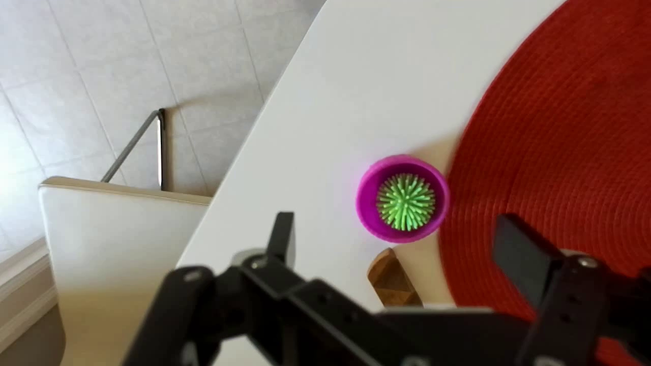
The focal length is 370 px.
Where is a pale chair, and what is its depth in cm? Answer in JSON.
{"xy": [122, 259], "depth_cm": 60.9}
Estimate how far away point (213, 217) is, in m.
0.287
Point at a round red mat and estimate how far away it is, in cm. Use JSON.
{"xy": [549, 142], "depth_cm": 24.7}
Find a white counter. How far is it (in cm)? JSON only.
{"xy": [315, 122], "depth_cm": 25.3}
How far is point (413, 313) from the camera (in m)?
0.096
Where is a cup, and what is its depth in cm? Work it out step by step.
Location: (371, 219)
Edge pixels: (360, 179), (442, 220)
Size in pixels = sqrt((442 - 360)^2 + (220 - 179)^2) = 92 px
Real size: about 5.8 cm
Distance from the camera = focal length * real size / size in pixels = 370 * 5.8 / 92 = 23.3 cm
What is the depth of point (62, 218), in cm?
58.4
